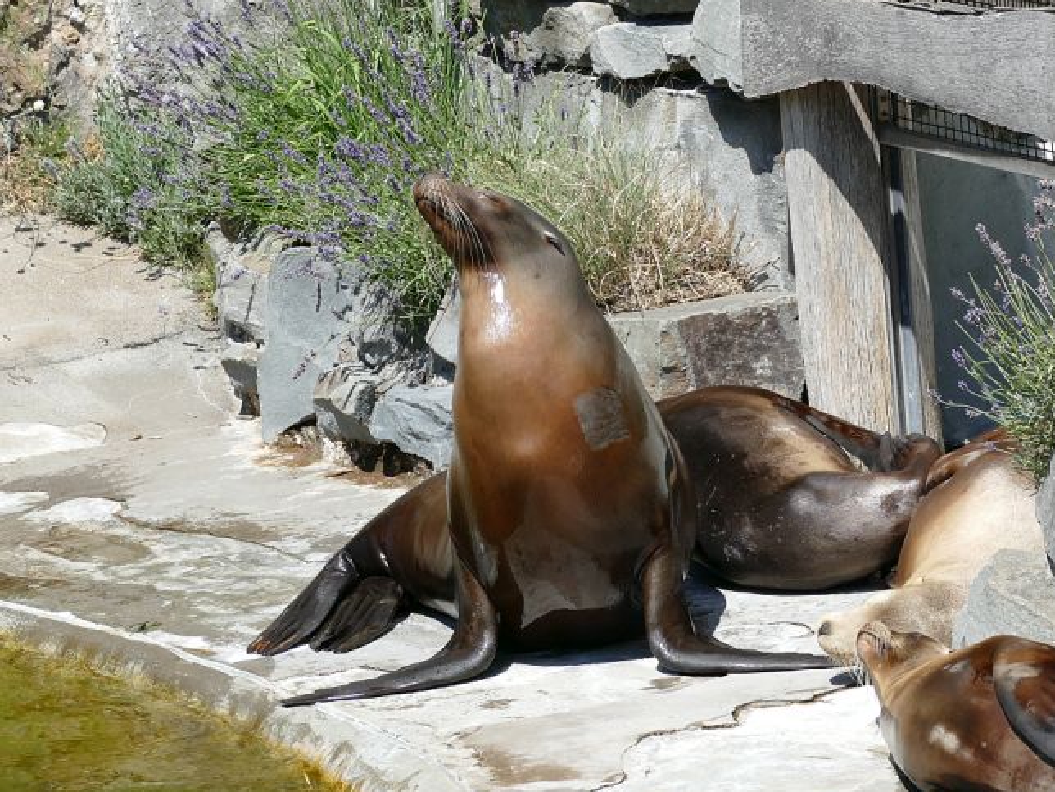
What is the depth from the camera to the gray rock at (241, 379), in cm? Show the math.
Opposite edges: (243, 342), (242, 413)
Real span parallel to the image plane ~ 34.9 cm
Span in pixels = sqrt((243 - 242)**2 + (413 - 342)**2) = 71 px
Focal length ~ 4050 px
Distance from the camera = focal length * real span / span in pixels = 4050 * 34.9 / 71 = 1990.8 cm
